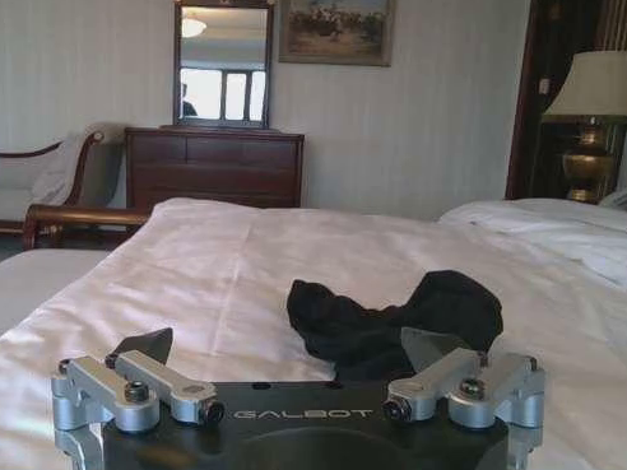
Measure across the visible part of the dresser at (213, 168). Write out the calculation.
Physical size ≈ 113.8 cm
Edge pixels: (126, 168), (301, 168)
Apparent size = 301 - 126 = 175 px
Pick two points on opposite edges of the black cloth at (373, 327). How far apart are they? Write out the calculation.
Physical size ≈ 24.6 cm
Edge pixels: (299, 333), (501, 319)
Apparent size = √((501 - 299)² + (333 - 319)²) = 202 px
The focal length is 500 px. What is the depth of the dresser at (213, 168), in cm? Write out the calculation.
Depth = focal length · physical size / apparent size = 500 · 113.8 / 175 = 325.1 cm
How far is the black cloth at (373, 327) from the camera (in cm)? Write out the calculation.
Depth = focal length · physical size / apparent size = 500 · 24.6 / 202 = 60.9 cm
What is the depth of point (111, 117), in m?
3.698
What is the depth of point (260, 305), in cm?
75.9
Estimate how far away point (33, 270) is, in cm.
151.1
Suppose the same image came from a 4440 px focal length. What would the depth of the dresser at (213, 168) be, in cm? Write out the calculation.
Depth = focal length · physical size / apparent size = 4440 · 113.8 / 175 = 2887.3 cm
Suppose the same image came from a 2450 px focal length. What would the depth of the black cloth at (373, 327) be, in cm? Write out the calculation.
Depth = focal length · physical size / apparent size = 2450 · 24.6 / 202 = 298.4 cm
